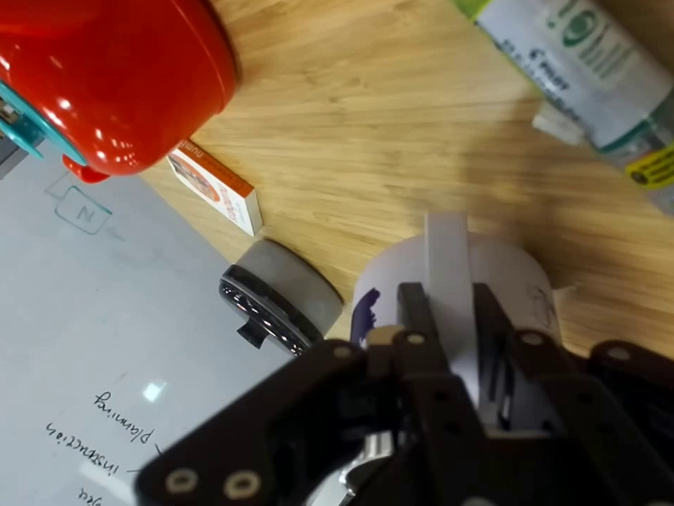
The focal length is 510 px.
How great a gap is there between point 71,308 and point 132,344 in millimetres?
159

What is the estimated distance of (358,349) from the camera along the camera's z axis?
0.123 metres

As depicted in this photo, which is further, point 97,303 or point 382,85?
point 97,303

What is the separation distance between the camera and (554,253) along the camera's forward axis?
22.2 cm

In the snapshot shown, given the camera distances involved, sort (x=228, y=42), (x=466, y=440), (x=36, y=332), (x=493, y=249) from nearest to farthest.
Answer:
(x=466, y=440), (x=493, y=249), (x=228, y=42), (x=36, y=332)

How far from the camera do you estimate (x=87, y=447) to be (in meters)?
1.217

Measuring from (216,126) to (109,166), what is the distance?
0.124 m

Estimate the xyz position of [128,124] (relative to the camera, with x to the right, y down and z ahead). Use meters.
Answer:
(-0.094, -0.058, 0.237)

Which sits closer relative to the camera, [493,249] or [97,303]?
[493,249]

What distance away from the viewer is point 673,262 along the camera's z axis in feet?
0.583

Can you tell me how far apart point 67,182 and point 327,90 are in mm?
1115

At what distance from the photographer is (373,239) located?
348mm

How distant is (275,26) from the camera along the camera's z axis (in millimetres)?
220

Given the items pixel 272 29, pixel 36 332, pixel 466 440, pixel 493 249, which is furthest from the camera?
pixel 36 332

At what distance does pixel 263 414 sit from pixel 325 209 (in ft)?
0.881

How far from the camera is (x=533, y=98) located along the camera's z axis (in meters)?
0.160

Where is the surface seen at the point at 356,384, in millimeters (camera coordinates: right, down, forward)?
(4, 30, 118)

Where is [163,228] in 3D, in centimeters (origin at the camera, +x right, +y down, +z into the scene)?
(-42.2, -5.9, 127.0)

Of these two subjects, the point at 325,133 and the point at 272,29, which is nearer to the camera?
the point at 272,29

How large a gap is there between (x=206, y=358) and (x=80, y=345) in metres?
0.293

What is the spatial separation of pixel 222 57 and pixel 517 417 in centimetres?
21.0

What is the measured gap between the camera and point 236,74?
279 millimetres

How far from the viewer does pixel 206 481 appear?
0.083 meters
